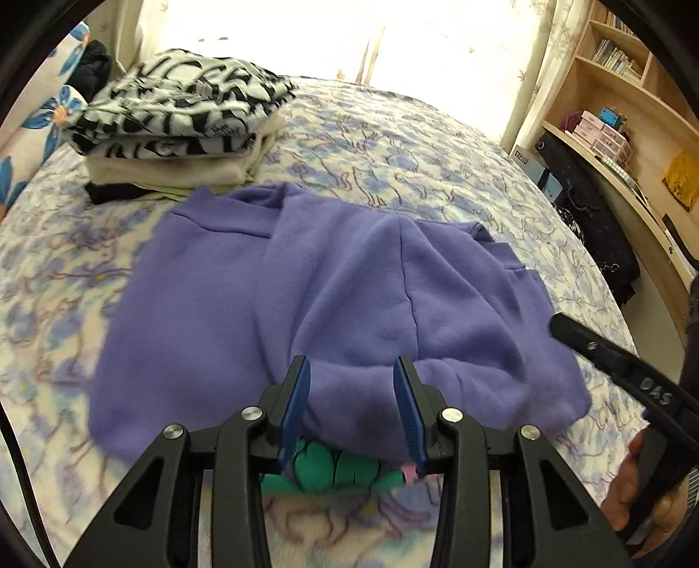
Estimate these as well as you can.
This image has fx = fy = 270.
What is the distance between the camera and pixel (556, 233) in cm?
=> Approximately 49.6 cm.
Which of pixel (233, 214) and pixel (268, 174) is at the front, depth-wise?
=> Closer: pixel (233, 214)
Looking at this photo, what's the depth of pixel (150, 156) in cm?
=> It's about 22.6 cm away.
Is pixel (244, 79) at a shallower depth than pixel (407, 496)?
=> No.
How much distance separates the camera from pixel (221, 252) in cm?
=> I'd say 22.6 cm.
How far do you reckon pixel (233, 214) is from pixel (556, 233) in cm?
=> About 67.4 cm.
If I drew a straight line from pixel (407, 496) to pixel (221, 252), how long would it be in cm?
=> About 25.8 cm, straight-line.
